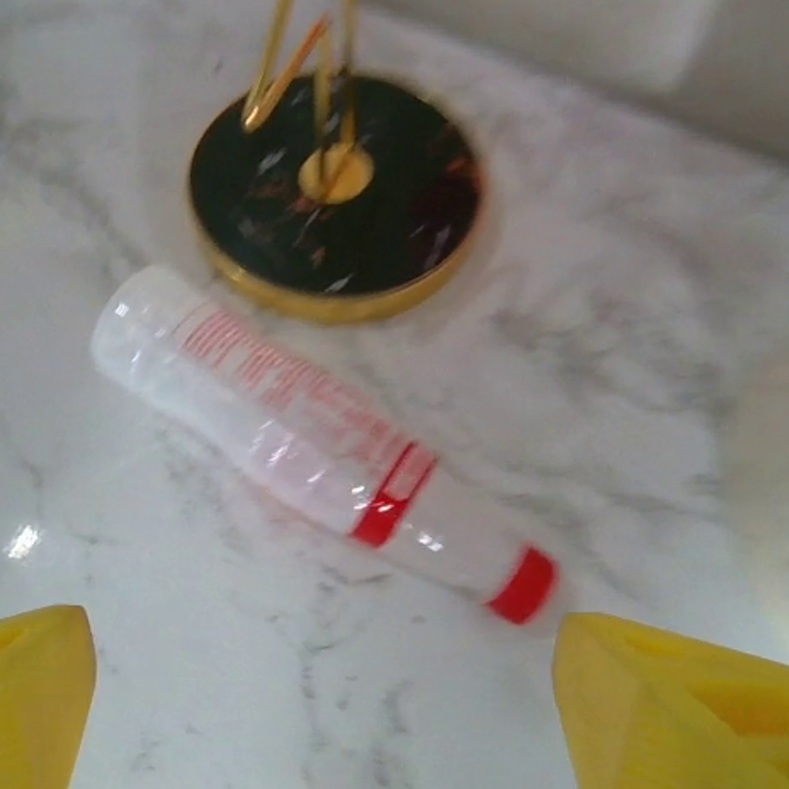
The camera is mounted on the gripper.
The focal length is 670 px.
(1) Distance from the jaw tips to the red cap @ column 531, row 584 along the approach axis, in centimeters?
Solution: around 12.7 cm
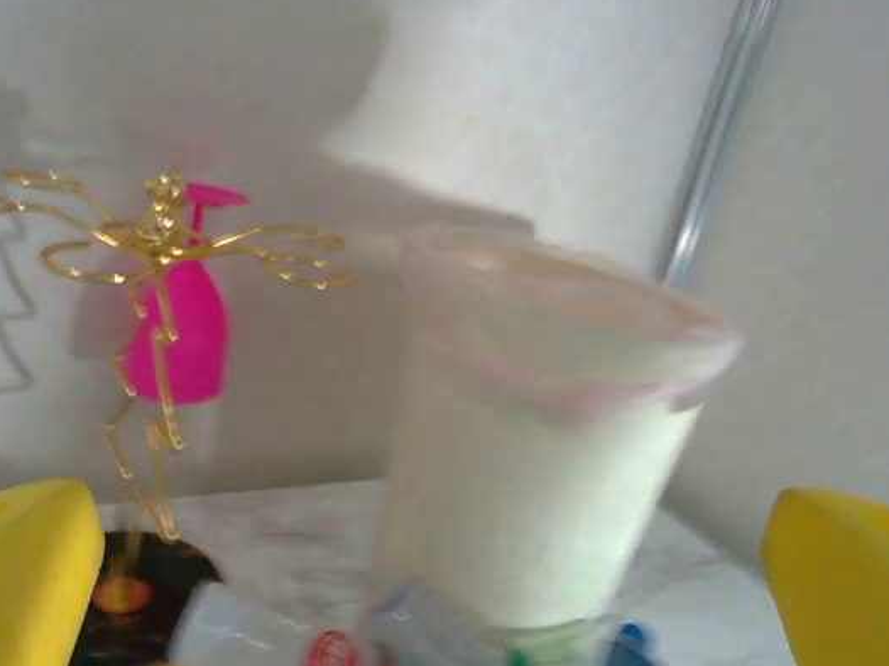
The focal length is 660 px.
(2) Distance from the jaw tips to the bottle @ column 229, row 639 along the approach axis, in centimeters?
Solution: around 19.4 cm
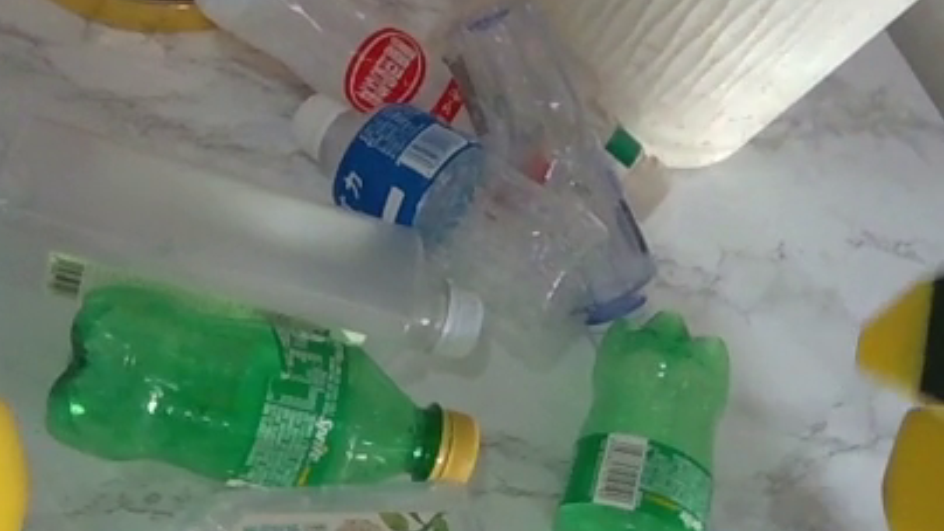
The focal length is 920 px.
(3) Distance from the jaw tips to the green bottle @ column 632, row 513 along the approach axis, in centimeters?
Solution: around 18.0 cm
